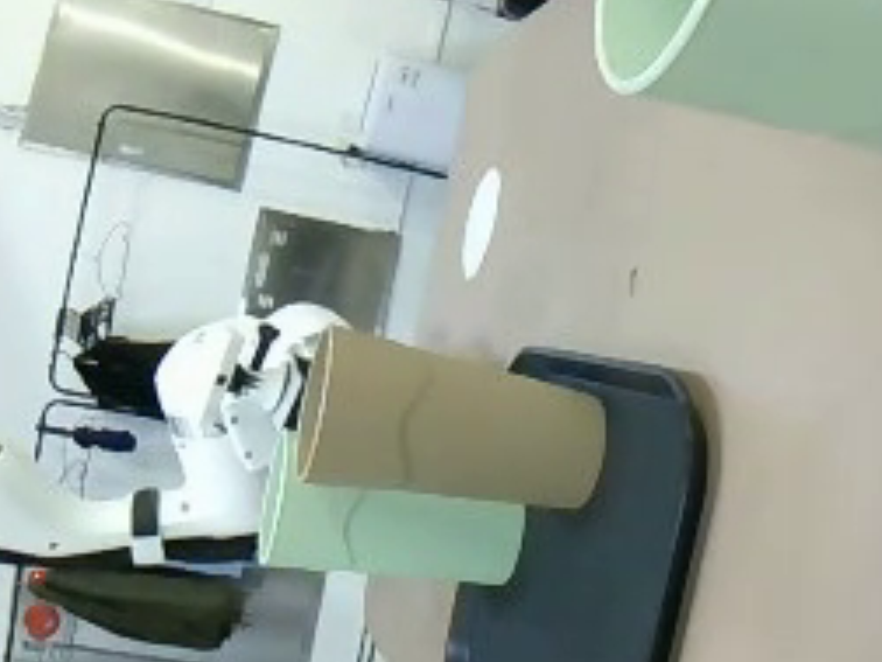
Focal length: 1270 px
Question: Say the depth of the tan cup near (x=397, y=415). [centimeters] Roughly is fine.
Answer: 64 centimeters

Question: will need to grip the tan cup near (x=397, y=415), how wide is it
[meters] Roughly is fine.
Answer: 0.07 meters

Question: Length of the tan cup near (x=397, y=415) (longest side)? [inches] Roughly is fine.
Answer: 6 inches

